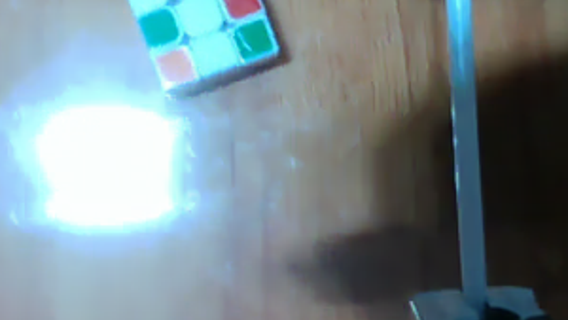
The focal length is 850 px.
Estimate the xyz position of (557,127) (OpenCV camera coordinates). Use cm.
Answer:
(14.4, -1.7, 44.5)

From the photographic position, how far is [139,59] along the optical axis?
43.3 cm

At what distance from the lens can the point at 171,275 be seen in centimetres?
43.4

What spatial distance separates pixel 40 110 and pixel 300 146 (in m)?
0.130

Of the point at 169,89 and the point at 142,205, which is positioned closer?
the point at 169,89

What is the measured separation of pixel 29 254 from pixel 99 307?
0.043 meters

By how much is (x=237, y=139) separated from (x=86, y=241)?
3.54 inches

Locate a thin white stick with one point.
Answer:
[461,82]

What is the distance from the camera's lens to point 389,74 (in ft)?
1.444

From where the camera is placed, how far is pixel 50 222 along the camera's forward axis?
0.430 meters

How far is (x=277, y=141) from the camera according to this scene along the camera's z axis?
17.21 inches

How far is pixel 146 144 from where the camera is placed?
1.421ft

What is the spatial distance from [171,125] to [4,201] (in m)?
0.088

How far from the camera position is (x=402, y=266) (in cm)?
44.2

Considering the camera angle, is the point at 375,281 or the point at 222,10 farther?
the point at 375,281

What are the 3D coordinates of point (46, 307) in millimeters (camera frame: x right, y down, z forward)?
(-116, 72, 430)

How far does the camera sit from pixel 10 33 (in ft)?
1.407
